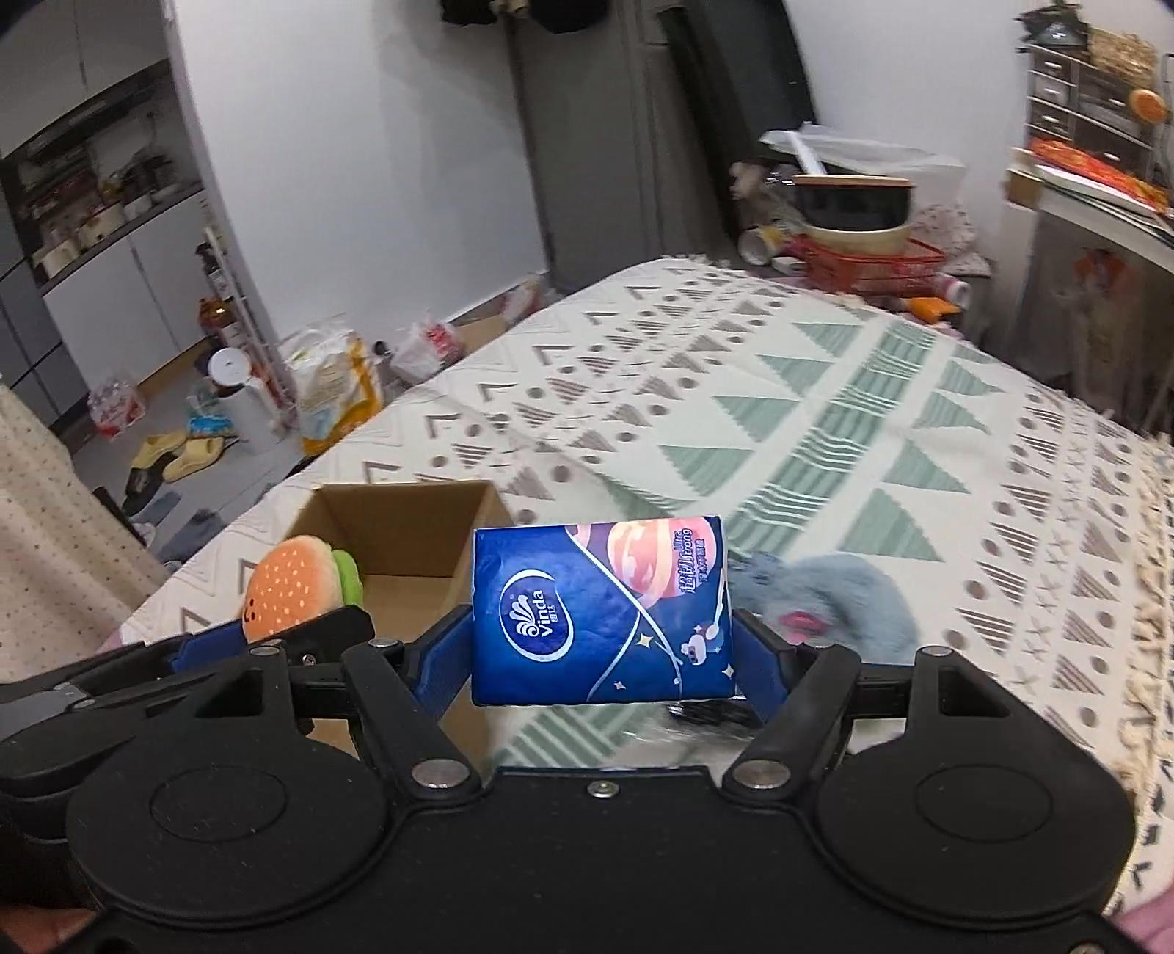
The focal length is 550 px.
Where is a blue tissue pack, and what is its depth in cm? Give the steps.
Location: (580, 610)
Edges: (474, 617), (729, 606)
Span in pixels = sqrt((729 - 474)^2 + (617 - 606)^2) = 255 px
Actual span: about 6.1 cm
Depth = focal length * actual span / span in pixels = 550 * 6.1 / 255 = 13.2 cm
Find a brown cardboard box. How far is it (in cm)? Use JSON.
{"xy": [409, 534], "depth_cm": 38.1}
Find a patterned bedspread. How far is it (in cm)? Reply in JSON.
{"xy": [679, 385], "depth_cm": 53.9}
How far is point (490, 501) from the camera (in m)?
0.33
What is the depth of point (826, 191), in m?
0.57
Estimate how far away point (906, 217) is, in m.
0.55
